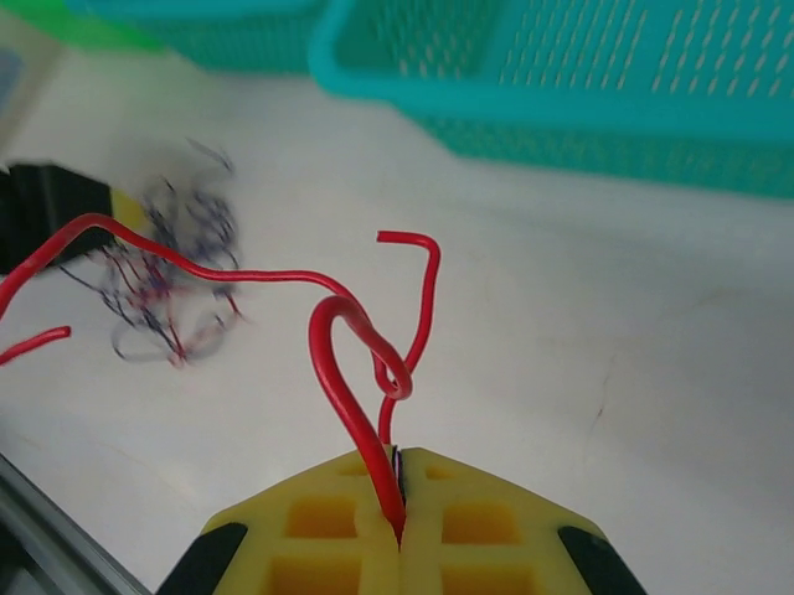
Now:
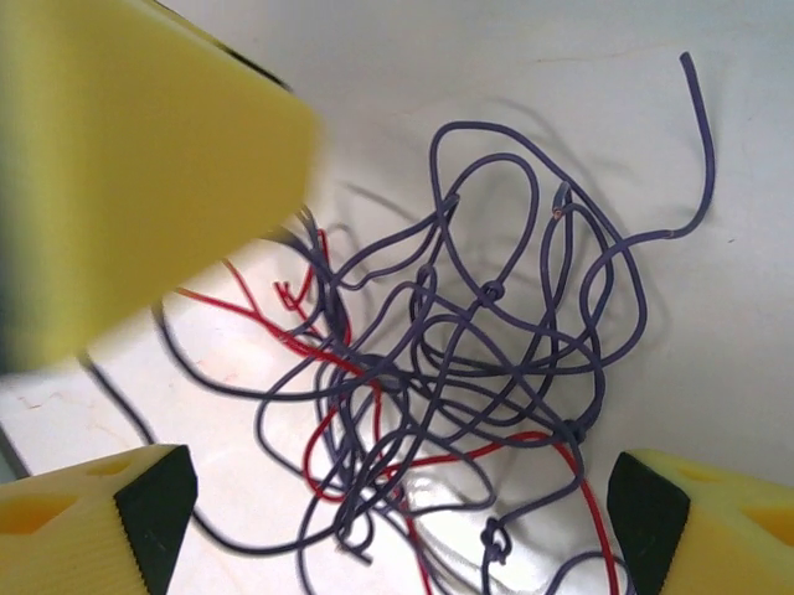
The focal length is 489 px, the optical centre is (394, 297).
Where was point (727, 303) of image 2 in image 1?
[385, 304]
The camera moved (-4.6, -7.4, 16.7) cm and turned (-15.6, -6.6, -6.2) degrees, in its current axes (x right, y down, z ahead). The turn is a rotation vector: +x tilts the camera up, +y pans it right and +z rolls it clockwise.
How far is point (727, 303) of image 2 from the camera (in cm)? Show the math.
Match in image 1: (385, 304)
Lens distortion: small
With the camera's turn undone = (385, 304) rotated by (15.6, 6.6, 6.2) degrees = (449, 170)
Shift in x = 449 - 727 = -278 px
Pixels from centre = 449 - 394 = 55 px
Depth = (focal length * move right - pixels from centre * move ahead) / shift = (489 * (-4.6) - 55 * 16.7) / (-278) = (-2249.4 - 918.5) / (-278) = -3167.9 / (-278) = 11.4 cm
